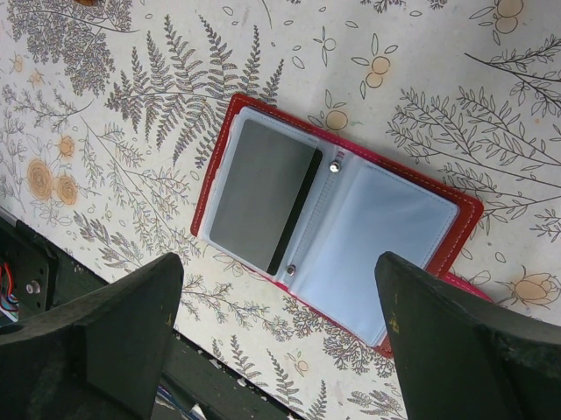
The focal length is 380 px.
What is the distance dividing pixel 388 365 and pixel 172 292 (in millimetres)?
153

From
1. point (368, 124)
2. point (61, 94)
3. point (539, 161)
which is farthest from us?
point (61, 94)

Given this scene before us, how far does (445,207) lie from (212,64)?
0.169 metres

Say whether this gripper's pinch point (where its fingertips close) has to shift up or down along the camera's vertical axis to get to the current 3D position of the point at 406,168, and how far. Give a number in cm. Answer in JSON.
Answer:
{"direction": "up", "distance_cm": 4.2}

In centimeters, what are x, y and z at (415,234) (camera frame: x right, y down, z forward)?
(7.0, 1.3, 19.7)

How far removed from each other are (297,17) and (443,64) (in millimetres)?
86

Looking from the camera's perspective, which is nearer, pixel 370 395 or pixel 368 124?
pixel 368 124

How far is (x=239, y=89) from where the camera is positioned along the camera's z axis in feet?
0.794

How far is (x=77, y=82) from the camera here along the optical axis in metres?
0.311

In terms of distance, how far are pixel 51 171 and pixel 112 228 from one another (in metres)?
0.089

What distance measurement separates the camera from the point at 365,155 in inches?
8.24

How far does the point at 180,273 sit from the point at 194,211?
0.135 metres

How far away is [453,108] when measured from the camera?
0.188 m

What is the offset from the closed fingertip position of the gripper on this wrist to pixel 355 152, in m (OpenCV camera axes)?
(0.042, -0.052, 0.061)

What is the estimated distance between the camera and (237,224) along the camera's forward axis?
0.245 metres

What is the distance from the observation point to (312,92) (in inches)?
8.66

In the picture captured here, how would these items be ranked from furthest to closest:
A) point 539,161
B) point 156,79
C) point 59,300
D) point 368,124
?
point 59,300 > point 156,79 > point 368,124 > point 539,161

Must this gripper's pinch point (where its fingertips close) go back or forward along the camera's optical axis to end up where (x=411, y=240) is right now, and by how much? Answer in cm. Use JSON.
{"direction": "forward", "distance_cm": 4.9}

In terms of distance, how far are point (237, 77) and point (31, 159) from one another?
0.800 feet

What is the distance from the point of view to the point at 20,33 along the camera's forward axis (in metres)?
0.334

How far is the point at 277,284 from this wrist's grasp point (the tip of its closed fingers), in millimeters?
104

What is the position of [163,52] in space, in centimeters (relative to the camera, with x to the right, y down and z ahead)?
(-8.2, -11.1, 26.5)

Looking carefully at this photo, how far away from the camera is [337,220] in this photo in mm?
217

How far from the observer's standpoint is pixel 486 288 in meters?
0.195

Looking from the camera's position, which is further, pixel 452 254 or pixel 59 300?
pixel 59 300

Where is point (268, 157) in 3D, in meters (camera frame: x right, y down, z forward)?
(-0.007, -0.032, 0.227)
